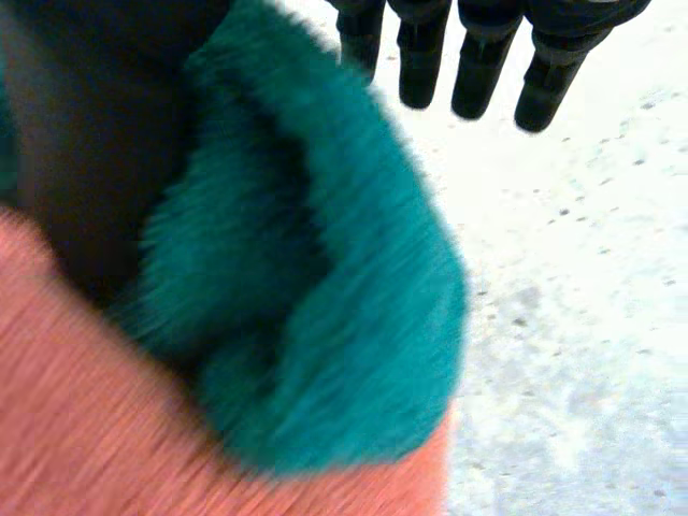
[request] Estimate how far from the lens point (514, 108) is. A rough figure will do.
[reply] 53 centimeters
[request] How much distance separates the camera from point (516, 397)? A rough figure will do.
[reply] 48 centimeters
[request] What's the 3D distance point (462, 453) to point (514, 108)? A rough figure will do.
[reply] 42 centimeters
